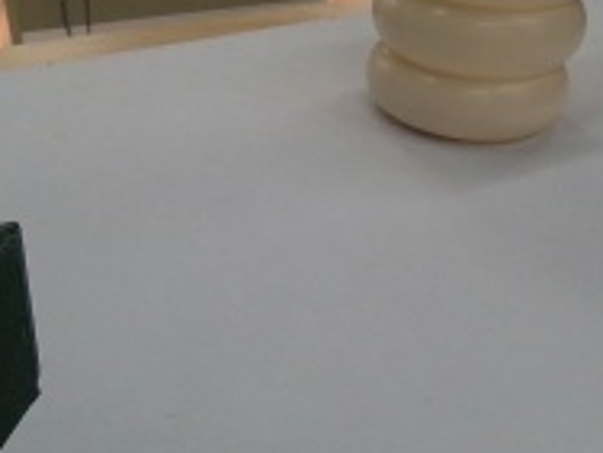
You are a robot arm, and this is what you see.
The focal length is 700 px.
For this image, determine the depth of point [412, 171]. 311 mm.
Say the depth of point [271, 377]. 204 mm.
depth from camera for point [534, 117] 330 mm.
From where this photo was taken, how far away is point [578, 133]? 352 mm.
Point [33, 4] vs point [94, 200], which is nearer the lens? Point [94, 200].
